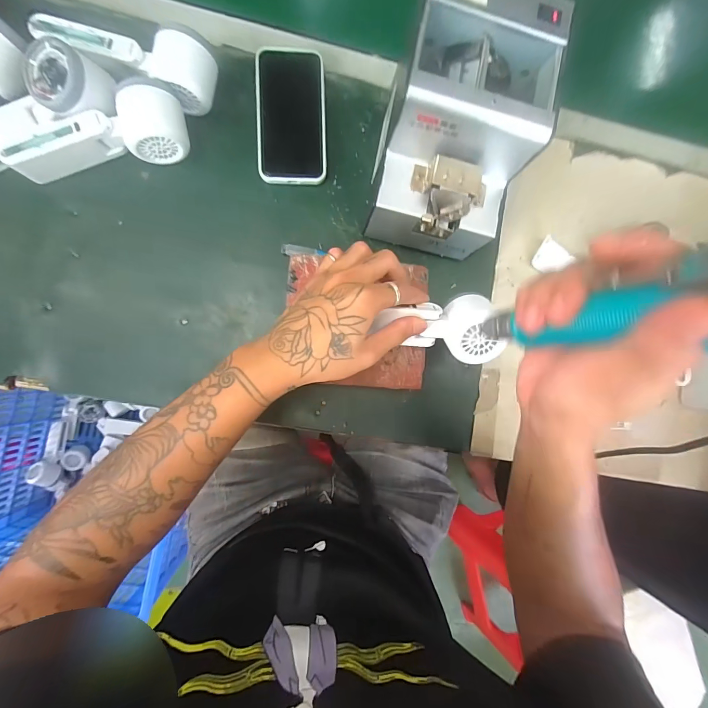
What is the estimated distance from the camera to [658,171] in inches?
17.68

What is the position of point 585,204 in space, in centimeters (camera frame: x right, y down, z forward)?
(29.7, -19.2, 44.8)

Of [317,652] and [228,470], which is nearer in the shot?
[317,652]

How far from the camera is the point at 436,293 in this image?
415 mm

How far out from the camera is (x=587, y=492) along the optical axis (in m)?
0.26

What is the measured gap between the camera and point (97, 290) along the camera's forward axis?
0.37 metres

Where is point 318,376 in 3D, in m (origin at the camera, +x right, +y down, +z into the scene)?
(-0.028, 0.018, 0.284)

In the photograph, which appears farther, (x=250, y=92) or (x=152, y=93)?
(x=250, y=92)

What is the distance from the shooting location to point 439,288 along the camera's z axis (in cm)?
41.6

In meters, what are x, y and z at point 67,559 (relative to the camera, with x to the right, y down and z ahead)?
(-0.196, 0.140, 0.239)

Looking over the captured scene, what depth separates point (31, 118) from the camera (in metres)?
0.35

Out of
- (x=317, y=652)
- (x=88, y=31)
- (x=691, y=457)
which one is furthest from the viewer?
(x=691, y=457)

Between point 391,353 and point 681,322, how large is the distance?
0.24 m

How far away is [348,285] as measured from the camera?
0.28 m

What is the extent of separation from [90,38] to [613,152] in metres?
0.60

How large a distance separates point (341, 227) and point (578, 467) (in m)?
0.32

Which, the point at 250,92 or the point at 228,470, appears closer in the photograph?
the point at 250,92

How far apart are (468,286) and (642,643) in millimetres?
937

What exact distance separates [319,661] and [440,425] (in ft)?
0.80

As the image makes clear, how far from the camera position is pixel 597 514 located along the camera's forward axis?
28.1 centimetres

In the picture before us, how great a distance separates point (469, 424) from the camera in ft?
1.34

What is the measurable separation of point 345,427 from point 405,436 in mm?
71

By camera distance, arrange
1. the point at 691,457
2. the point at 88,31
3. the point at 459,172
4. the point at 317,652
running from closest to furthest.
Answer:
the point at 317,652 → the point at 459,172 → the point at 88,31 → the point at 691,457
